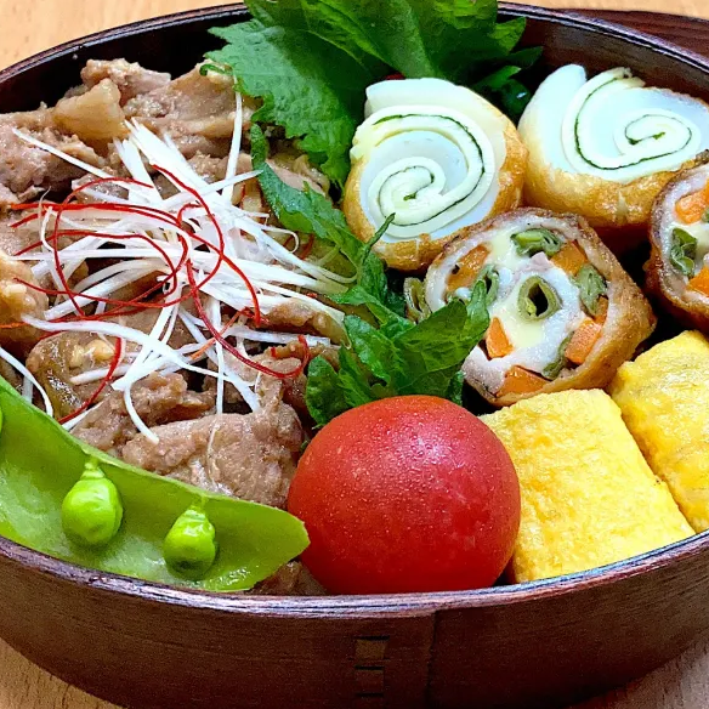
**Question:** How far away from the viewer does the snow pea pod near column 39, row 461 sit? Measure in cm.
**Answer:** Estimated at 23.2 centimeters.

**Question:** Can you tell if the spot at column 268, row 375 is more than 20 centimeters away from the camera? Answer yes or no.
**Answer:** Yes.

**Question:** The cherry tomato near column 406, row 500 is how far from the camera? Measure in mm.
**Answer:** Its depth is about 227 millimeters.

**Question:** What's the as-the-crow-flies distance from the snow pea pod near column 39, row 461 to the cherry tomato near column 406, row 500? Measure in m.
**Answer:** Just about 0.055 meters.

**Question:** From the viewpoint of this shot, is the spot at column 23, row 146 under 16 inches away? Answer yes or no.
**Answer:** Yes.

